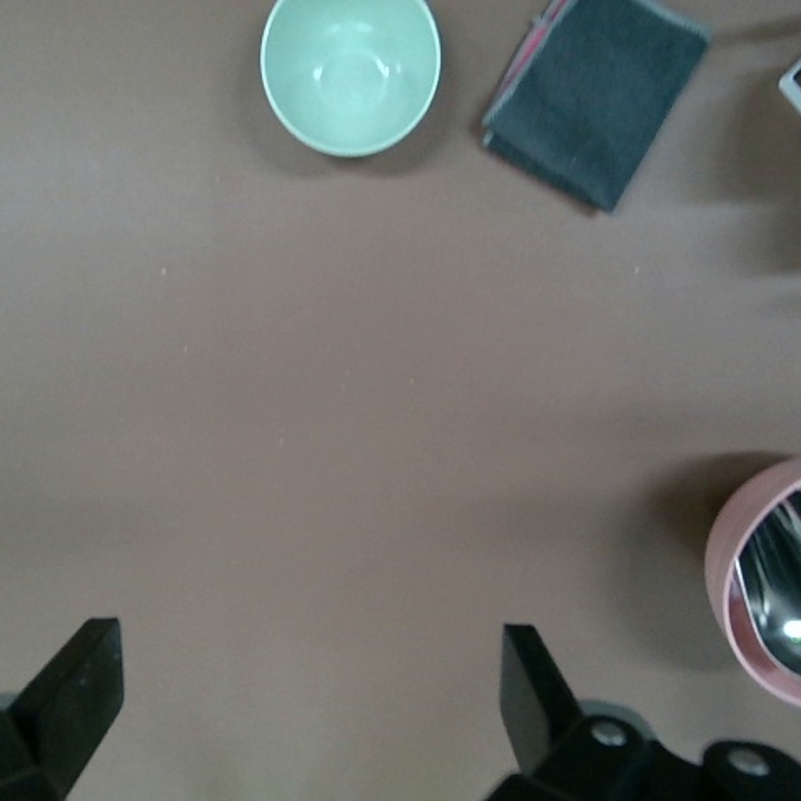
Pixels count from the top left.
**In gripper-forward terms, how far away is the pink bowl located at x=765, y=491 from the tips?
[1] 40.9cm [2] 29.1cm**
[2]

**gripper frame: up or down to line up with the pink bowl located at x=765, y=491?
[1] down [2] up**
[1]

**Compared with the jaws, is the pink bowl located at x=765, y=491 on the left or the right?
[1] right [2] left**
[1]

